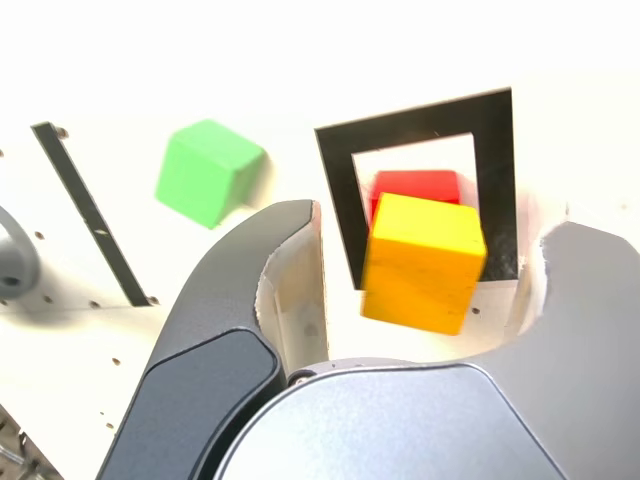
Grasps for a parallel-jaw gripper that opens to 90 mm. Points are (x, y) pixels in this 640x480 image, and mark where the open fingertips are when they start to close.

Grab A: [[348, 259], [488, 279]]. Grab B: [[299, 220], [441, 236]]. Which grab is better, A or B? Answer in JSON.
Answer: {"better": "A", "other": "finger_hits_object"}

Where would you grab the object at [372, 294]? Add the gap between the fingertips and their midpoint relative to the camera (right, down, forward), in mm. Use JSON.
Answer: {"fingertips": [[349, 239], [495, 258]], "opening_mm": 64, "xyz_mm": [46, 4, 174]}

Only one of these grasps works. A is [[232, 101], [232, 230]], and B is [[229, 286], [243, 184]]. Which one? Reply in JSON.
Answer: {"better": "A", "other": "finger_hits_object"}

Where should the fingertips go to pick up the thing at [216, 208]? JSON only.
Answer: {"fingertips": [[157, 135], [280, 202]]}

